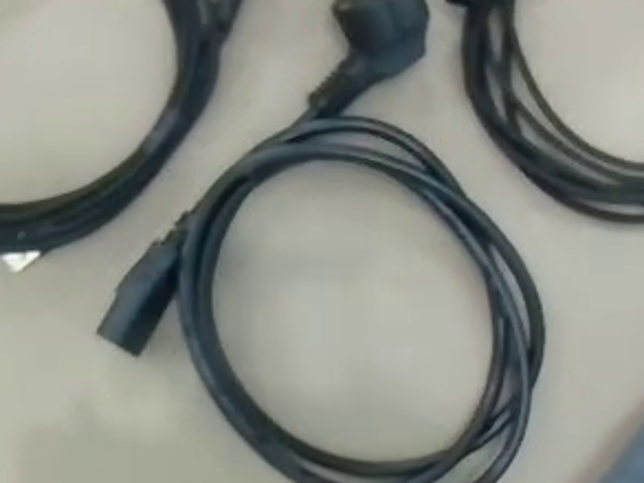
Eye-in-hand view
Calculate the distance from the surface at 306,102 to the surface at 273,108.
0.014m.
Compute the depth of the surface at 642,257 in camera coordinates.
0.349m.
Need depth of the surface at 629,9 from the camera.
0.365m.
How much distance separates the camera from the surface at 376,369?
0.330m.
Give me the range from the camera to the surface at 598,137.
0.354m.
